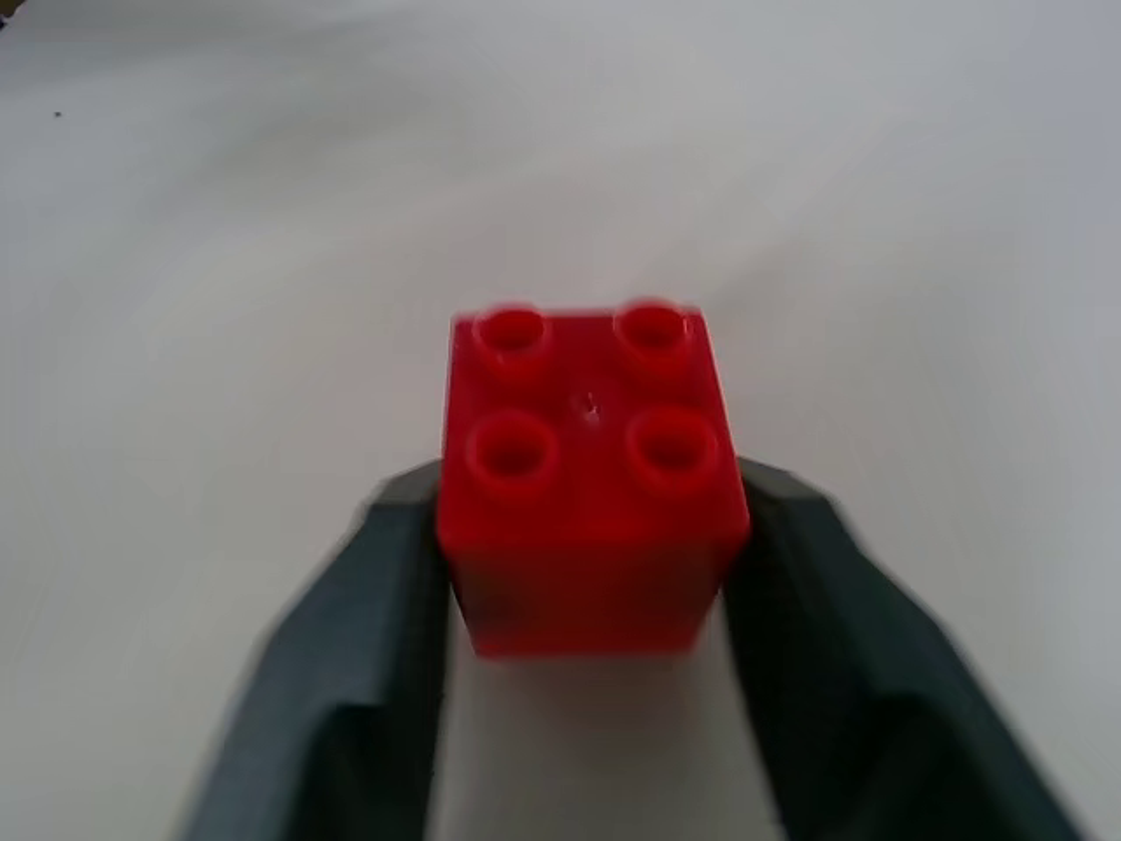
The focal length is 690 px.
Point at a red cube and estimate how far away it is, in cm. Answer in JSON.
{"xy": [592, 524], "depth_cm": 6.9}
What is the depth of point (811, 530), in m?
0.069
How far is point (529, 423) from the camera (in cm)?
7.4
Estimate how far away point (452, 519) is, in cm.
7.1
